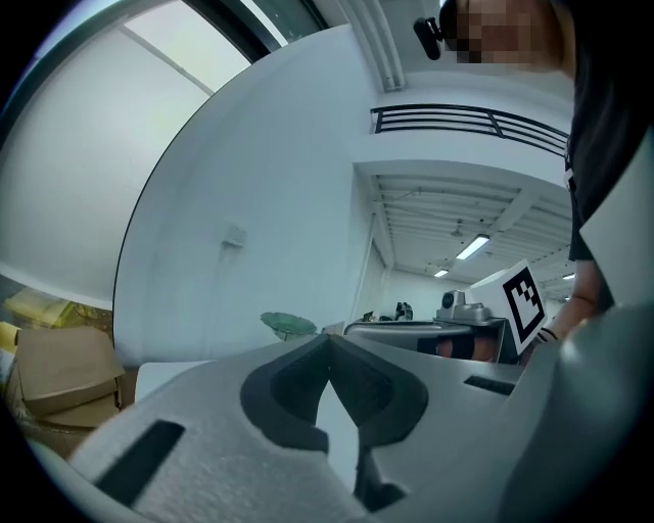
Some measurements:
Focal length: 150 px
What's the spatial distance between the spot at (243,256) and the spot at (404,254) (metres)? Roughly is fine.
approximately 4.82 metres
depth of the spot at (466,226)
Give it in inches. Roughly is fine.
approximately 83 inches
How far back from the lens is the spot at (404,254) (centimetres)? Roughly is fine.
approximately 456 centimetres
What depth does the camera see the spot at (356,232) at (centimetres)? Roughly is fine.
approximately 184 centimetres
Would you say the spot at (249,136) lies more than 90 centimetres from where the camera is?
no
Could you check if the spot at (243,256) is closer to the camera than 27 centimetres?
no
